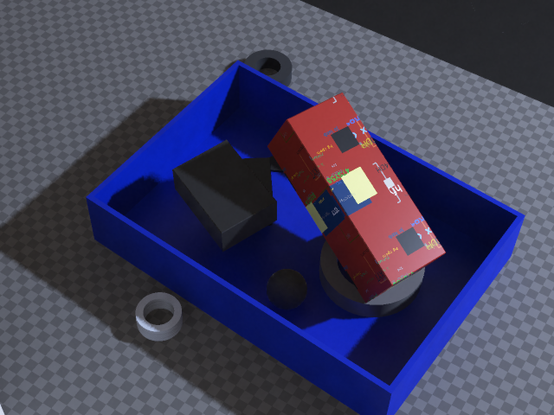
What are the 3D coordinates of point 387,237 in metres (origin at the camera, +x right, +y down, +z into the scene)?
(0.108, 0.029, 1.003)

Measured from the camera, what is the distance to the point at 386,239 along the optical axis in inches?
39.44

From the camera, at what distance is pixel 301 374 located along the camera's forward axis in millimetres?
1028

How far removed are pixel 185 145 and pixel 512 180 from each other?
0.383 metres

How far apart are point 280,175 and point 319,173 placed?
0.608 ft

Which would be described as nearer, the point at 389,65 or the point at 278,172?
the point at 278,172

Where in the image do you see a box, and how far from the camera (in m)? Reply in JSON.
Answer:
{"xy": [354, 196], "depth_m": 1.008}

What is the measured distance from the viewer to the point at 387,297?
105.8 centimetres

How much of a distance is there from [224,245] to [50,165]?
10.58 inches

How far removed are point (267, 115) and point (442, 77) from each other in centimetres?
23.9

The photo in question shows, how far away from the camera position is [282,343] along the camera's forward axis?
1.009 meters

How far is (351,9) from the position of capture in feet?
8.866

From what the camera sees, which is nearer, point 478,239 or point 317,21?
point 478,239

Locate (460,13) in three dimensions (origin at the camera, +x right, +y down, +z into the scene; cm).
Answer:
(48.7, -51.4, 270.3)

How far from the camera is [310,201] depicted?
1051 millimetres

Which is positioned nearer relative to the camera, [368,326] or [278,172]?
[368,326]

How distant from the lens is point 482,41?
2637mm

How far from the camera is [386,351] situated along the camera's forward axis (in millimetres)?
1047
